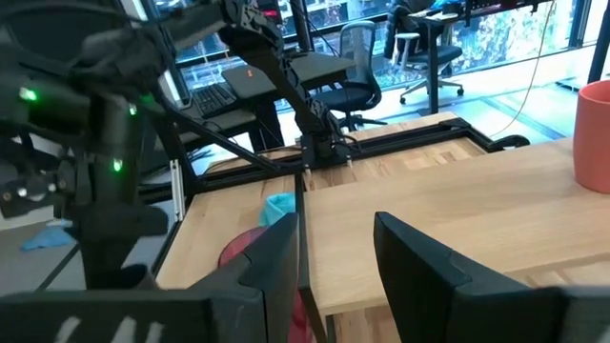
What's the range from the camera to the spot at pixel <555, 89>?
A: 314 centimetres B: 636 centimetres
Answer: A
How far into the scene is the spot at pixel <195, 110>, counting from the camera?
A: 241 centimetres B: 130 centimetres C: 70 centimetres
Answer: B
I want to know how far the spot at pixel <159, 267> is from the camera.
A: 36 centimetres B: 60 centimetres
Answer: B
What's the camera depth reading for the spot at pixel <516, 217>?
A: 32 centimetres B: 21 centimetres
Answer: A
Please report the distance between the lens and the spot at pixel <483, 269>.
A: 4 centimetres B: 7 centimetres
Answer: B
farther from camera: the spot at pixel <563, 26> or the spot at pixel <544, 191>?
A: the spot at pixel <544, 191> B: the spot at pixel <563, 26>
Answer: B
